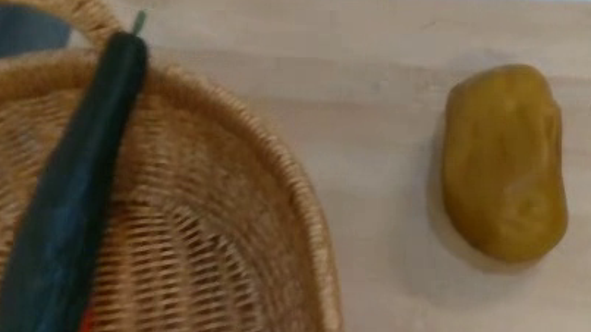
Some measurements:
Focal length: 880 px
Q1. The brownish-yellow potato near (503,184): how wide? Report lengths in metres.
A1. That'd be about 0.053 metres.

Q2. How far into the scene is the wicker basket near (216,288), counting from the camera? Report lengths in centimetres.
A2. Depth: 43.3 centimetres.

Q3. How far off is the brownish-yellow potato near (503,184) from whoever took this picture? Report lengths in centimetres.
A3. Approximately 38.4 centimetres.

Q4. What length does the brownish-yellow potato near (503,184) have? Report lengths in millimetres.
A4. Maybe 90 millimetres.

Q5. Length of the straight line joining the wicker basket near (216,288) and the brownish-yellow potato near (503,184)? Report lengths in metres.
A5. roughly 0.150 metres

